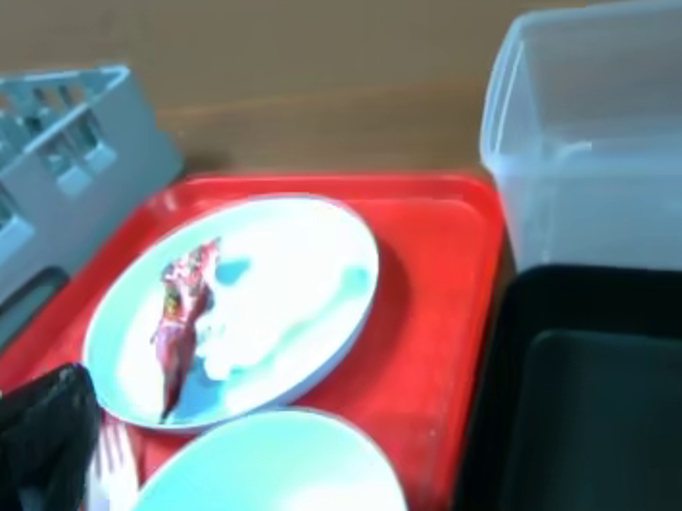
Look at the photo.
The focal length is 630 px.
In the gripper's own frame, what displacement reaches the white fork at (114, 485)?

left 0.140 m, then down 0.199 m, then forward 0.141 m

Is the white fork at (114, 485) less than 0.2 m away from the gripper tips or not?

no

